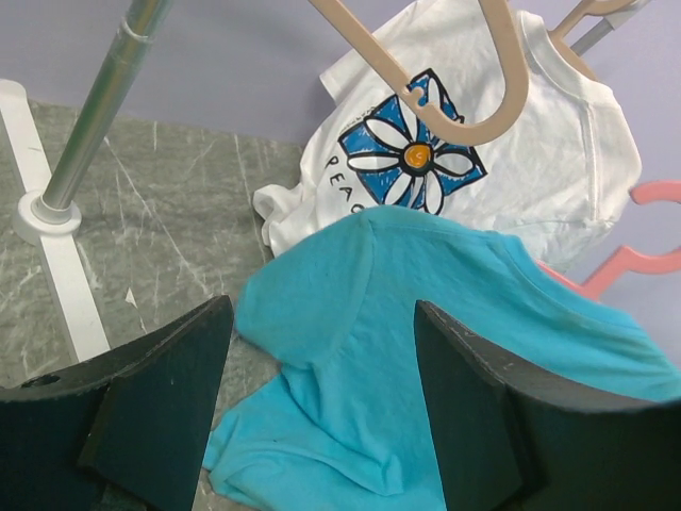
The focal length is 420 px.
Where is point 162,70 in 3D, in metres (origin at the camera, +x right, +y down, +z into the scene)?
(-0.249, -0.264, 0.581)

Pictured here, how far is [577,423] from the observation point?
48mm

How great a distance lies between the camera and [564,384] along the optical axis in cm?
7.7

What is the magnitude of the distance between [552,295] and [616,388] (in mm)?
104

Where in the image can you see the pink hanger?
(641, 259)

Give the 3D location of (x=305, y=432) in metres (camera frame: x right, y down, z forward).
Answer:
(-0.037, 0.196, 0.466)

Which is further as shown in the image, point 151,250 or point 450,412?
point 151,250

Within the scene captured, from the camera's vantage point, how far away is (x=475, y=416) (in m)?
0.084

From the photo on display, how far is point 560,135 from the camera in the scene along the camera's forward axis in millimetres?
513

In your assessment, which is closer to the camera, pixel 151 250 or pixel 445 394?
pixel 445 394

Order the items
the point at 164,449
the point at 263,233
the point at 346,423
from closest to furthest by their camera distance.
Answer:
the point at 164,449 < the point at 346,423 < the point at 263,233

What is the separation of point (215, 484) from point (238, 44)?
0.574 meters

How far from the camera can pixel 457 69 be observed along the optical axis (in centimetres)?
61.3

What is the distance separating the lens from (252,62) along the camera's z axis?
64.5cm

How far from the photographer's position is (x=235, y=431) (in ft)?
1.417

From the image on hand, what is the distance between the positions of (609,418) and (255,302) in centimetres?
43.0

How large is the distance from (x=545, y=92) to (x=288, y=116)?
0.449m

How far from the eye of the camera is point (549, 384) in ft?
0.248
